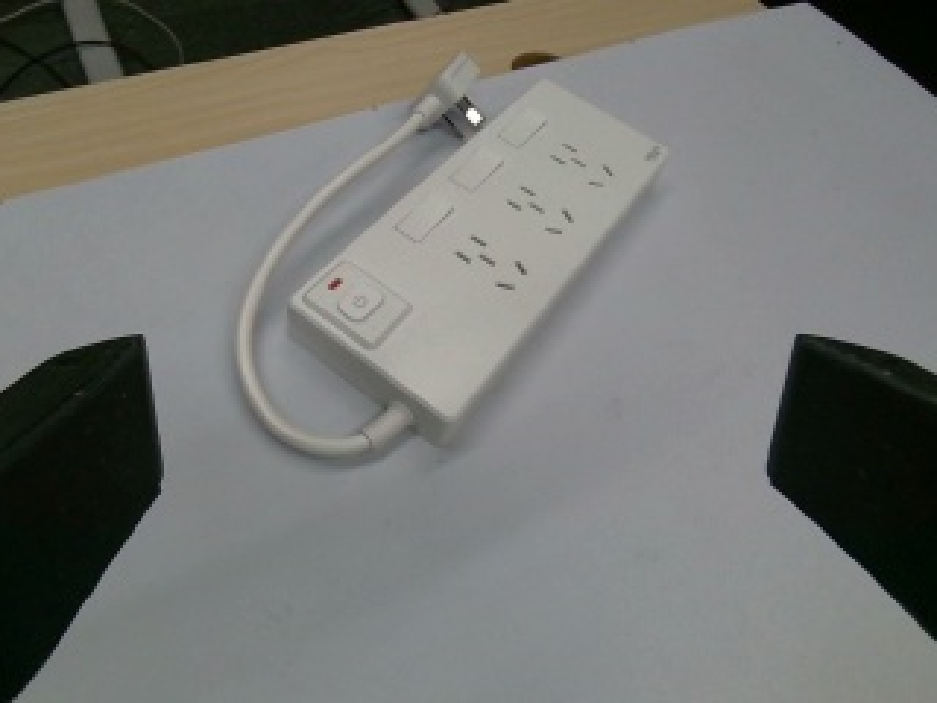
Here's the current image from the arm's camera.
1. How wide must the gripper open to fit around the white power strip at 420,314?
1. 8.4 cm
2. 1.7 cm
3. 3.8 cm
1.
